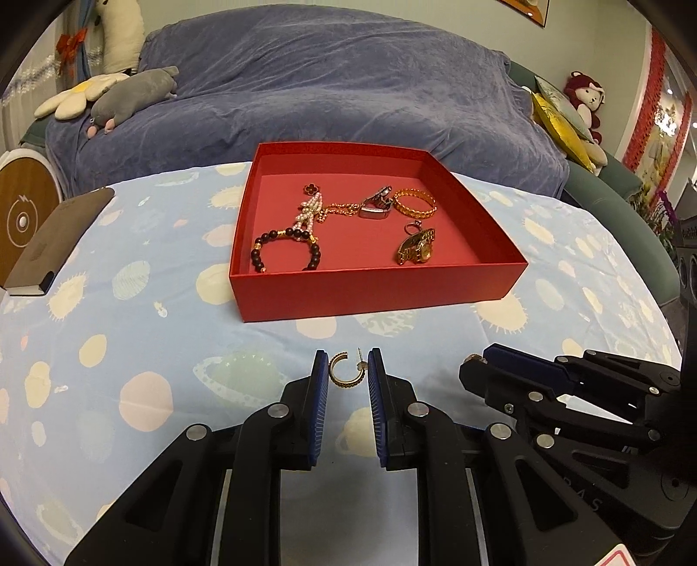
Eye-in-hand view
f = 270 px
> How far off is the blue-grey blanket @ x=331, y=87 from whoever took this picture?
around 83.0 cm
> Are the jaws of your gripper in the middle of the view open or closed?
They are partly open, with a gap between the tips.
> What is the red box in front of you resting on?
A table with a light blue patterned tablecloth
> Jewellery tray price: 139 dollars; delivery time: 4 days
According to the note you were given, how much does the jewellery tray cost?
139 dollars
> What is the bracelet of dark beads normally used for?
Wearing on the wrist
